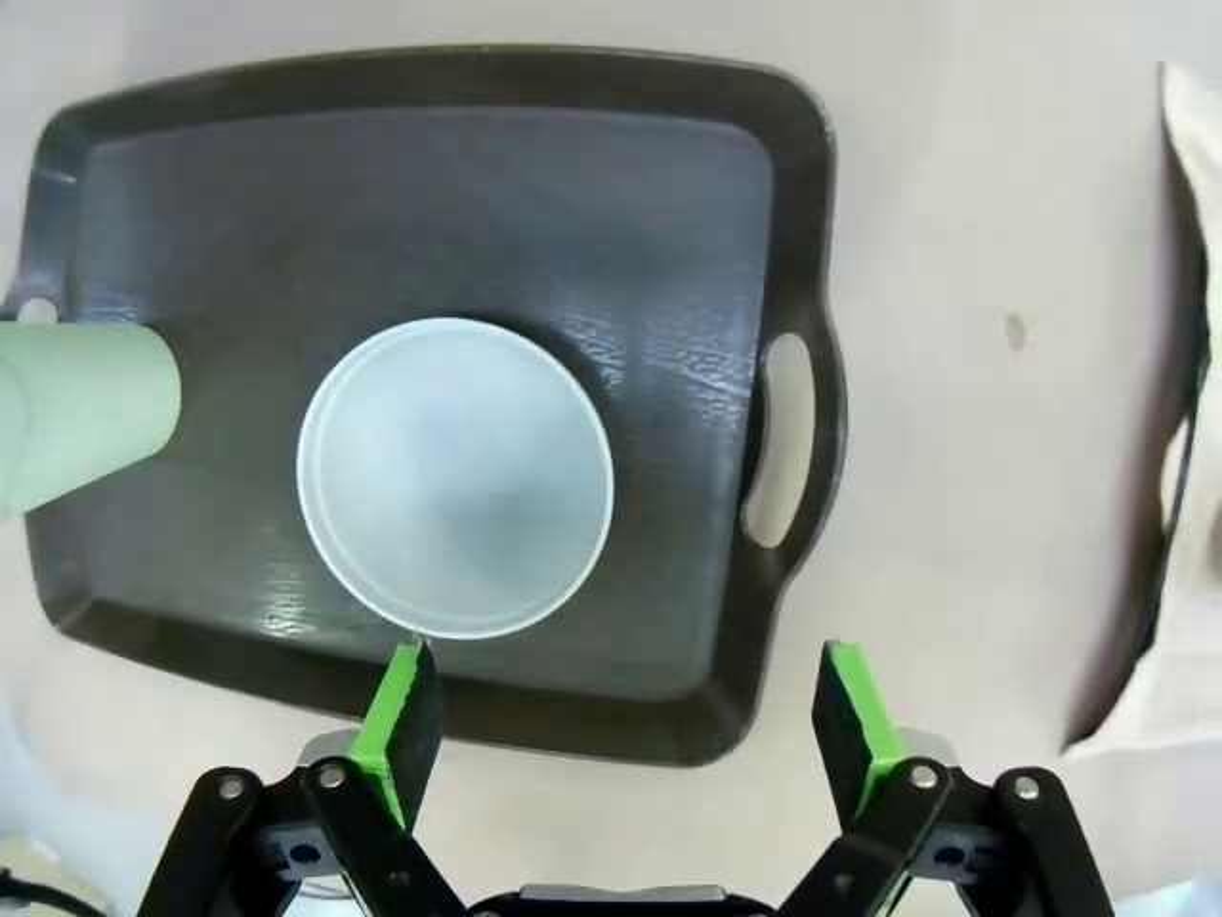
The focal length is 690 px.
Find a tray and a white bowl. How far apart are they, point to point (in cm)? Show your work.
Tray: pixel (575, 213), depth: about 26.4 cm
White bowl: pixel (455, 501), depth: about 27.6 cm
Gap across the image: about 12.5 cm
Depth gap = 27.6 - 26.4 = 1.2 cm
Total distance = sqrt(gap across the image^2 + depth gap^2) = sqrt(12.5^2 + 1.2^2) = 12.6 cm
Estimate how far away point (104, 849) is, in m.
0.370
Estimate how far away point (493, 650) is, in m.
0.305
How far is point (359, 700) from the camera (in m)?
0.293
